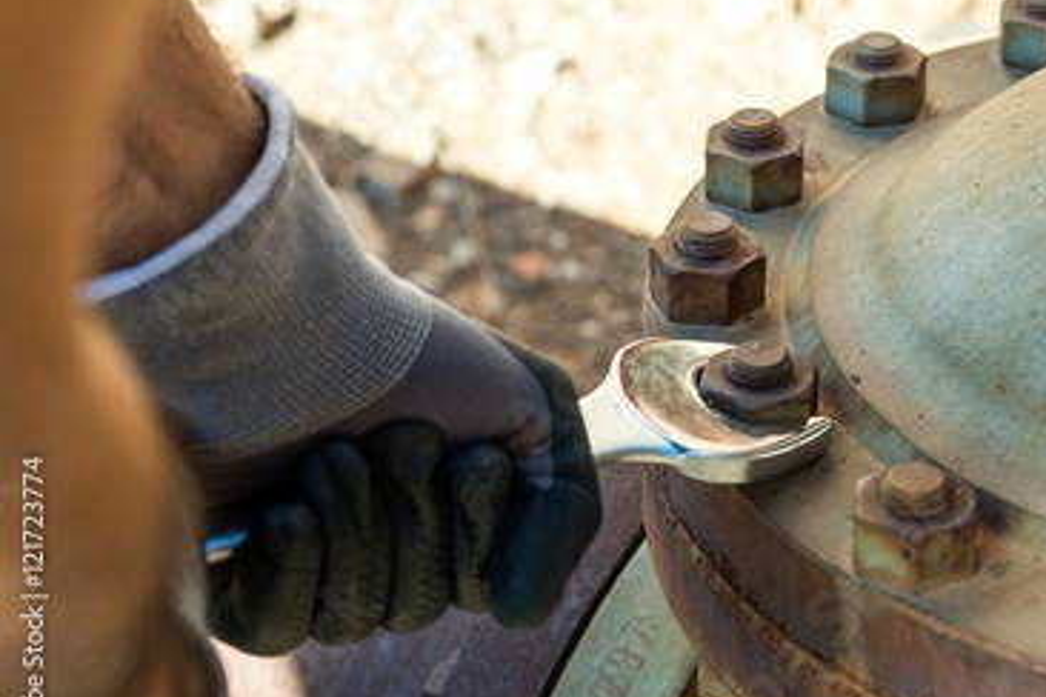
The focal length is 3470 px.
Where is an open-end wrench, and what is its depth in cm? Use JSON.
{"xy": [667, 424], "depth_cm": 113.4}
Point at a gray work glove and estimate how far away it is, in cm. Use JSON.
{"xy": [335, 375], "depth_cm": 121.6}
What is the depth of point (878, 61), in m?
1.26
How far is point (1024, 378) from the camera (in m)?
1.08
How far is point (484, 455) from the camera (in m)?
1.22
